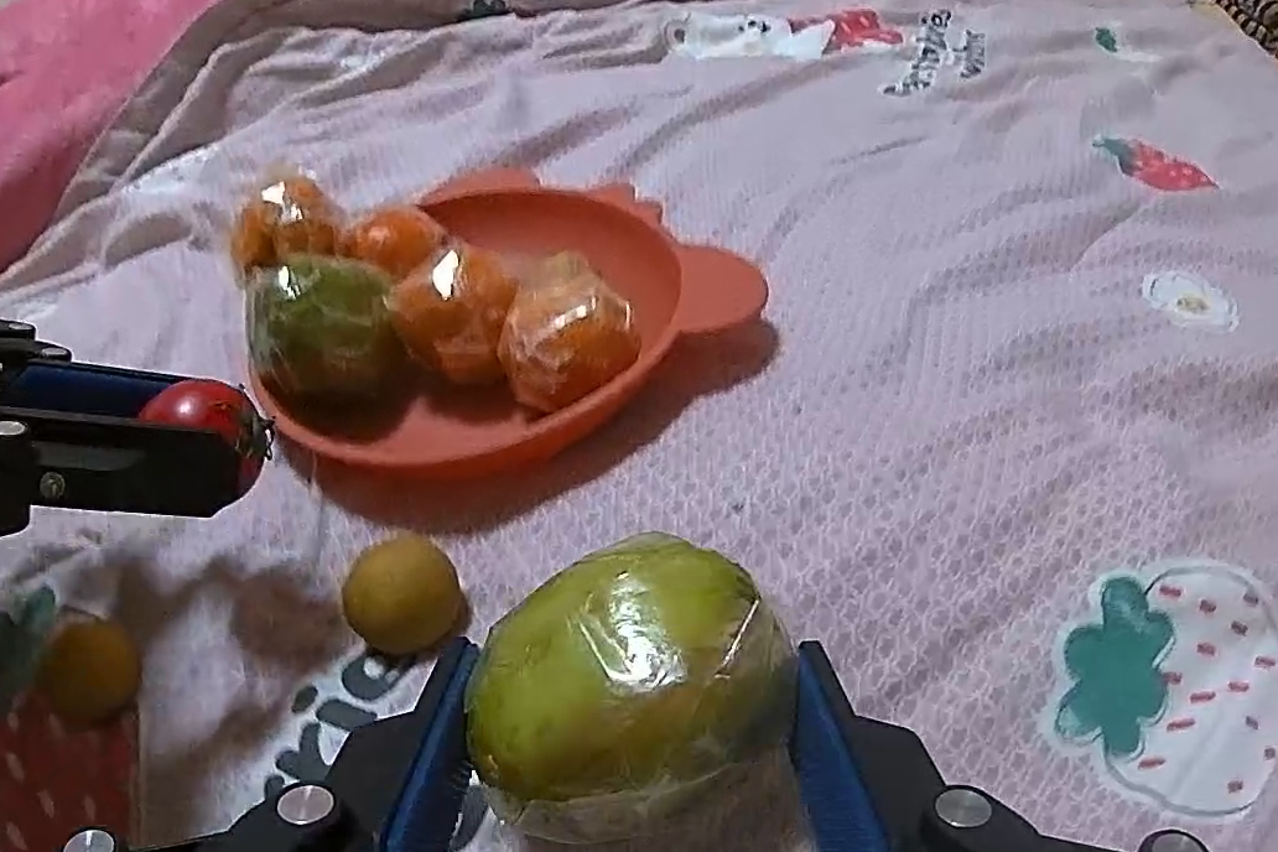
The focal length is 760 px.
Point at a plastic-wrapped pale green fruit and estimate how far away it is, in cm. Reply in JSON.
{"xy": [638, 681], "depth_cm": 9.3}
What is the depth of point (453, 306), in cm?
20.5
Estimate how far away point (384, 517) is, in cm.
18.9
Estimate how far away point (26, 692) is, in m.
0.157
